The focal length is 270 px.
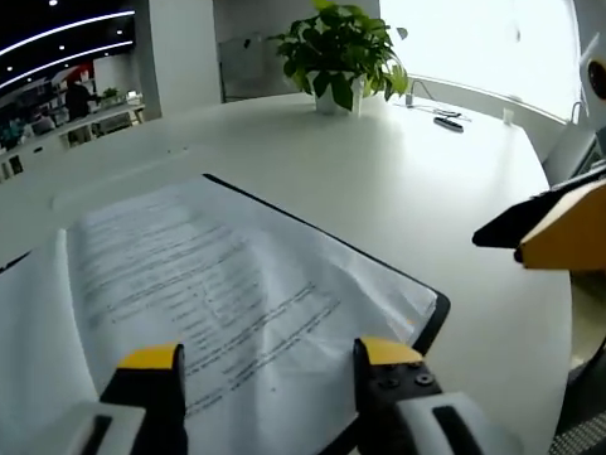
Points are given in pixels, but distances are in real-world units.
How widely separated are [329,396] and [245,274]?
0.095 m

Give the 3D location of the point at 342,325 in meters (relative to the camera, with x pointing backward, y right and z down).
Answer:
(-0.132, 0.021, 0.051)

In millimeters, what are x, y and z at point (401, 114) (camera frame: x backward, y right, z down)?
(-788, 338, -372)

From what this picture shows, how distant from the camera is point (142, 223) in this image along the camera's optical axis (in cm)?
21.3

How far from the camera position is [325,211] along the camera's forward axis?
0.255m

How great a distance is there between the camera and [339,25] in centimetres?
55.5

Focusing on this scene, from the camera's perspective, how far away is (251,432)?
8.4 cm

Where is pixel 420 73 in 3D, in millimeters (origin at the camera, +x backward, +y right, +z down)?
(-1794, 1023, -1258)

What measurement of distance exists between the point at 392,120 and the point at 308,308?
68.0 centimetres

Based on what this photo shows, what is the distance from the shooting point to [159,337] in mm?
120

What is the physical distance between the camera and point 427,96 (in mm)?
1775

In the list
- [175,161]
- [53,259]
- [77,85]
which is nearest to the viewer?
[53,259]

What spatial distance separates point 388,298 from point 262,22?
3485mm

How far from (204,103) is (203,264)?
9.489ft

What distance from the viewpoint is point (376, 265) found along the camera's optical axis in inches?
6.96

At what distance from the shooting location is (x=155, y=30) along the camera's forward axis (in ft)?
5.665

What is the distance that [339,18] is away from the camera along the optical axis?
1.808ft

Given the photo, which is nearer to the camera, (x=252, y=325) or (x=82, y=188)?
(x=252, y=325)

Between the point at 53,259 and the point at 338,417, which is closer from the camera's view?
the point at 338,417

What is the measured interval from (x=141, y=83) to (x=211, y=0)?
122.7cm

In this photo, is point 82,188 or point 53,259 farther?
point 82,188

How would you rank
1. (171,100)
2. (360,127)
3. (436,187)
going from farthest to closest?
(171,100), (360,127), (436,187)

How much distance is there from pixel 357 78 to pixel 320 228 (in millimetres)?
570
